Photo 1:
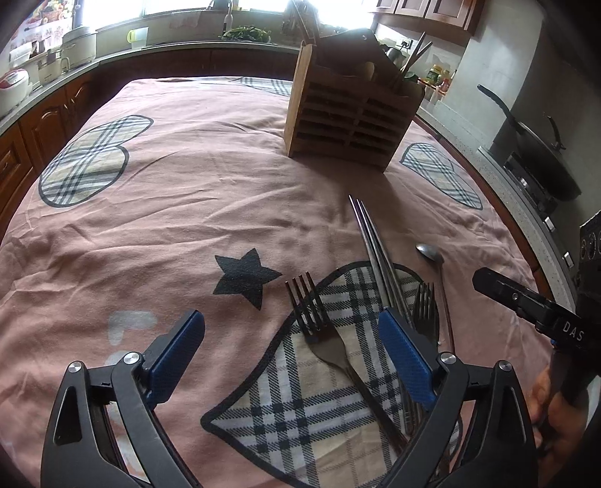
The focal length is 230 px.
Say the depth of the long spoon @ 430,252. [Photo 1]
about 0.205 meters
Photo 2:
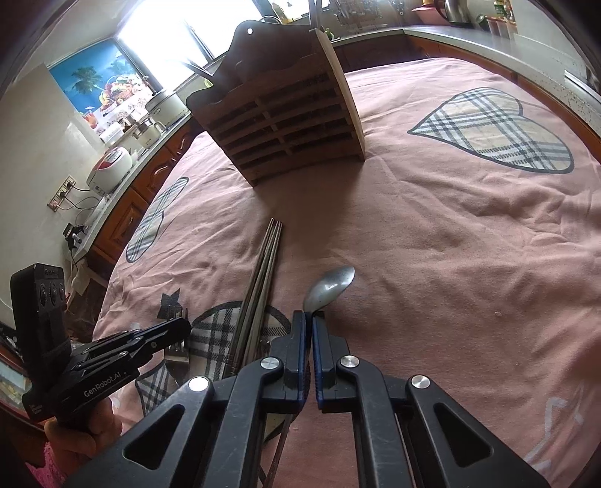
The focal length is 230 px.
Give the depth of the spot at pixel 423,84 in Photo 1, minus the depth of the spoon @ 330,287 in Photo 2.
0.725 meters
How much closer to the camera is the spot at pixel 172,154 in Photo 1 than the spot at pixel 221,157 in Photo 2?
0.164 meters
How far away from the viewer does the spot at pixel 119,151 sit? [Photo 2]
about 0.912 meters
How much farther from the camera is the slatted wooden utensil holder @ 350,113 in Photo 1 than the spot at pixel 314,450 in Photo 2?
0.127 meters
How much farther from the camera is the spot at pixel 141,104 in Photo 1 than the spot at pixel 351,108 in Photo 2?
0.124 meters
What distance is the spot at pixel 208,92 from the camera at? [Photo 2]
about 0.188 meters
